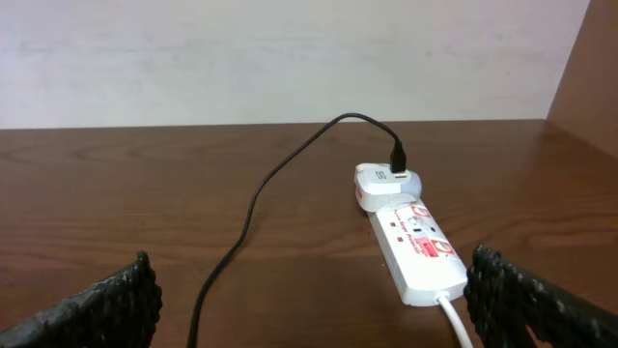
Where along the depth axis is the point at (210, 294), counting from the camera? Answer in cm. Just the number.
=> 28.1
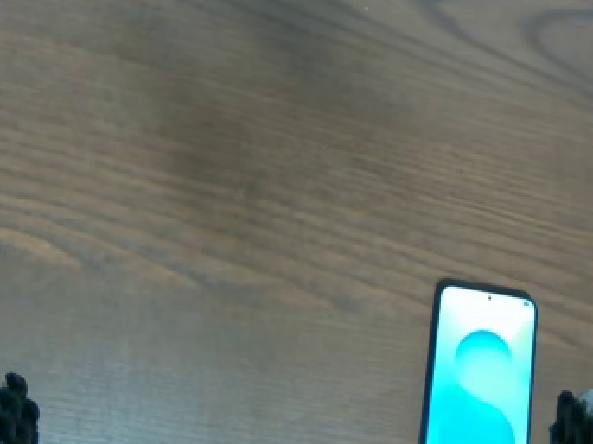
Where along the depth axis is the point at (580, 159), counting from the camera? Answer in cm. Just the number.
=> 44.0
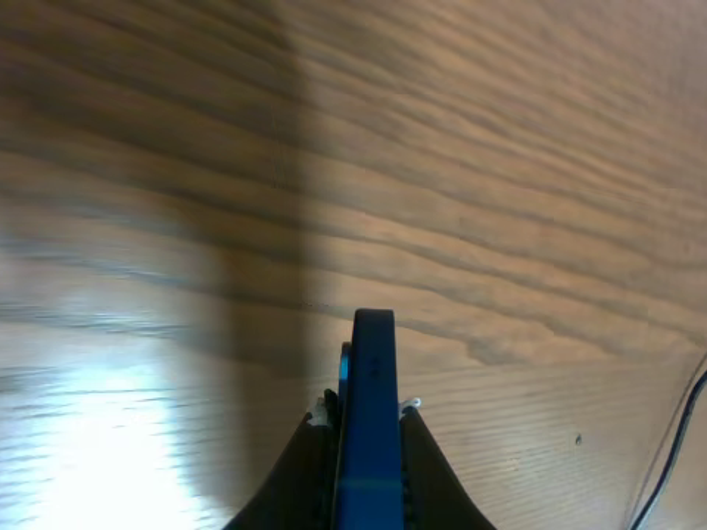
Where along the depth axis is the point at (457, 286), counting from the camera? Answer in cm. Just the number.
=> 17.9
